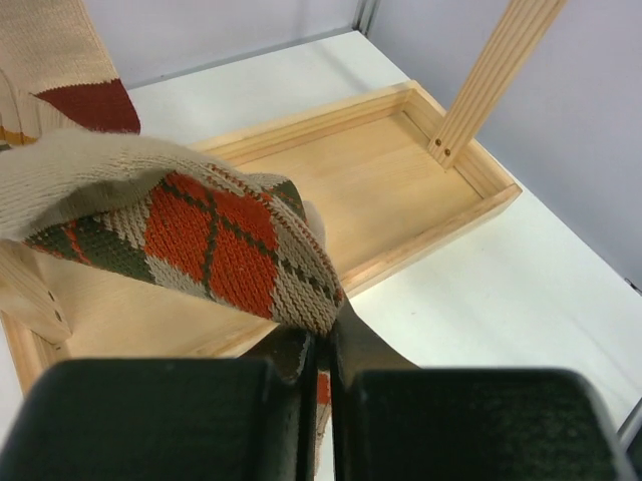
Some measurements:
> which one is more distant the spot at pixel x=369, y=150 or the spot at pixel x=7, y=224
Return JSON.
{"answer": "spot at pixel x=369, y=150"}
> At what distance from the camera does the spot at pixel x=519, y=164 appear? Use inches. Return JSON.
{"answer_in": 25.6}
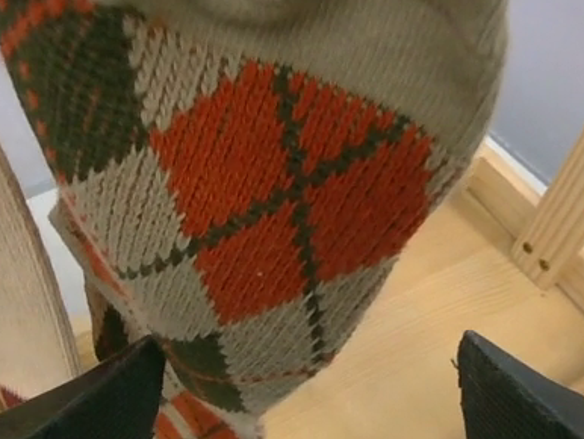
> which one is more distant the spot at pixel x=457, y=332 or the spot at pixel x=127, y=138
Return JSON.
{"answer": "spot at pixel x=457, y=332"}
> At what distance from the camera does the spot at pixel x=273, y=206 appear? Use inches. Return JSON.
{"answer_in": 3.9}
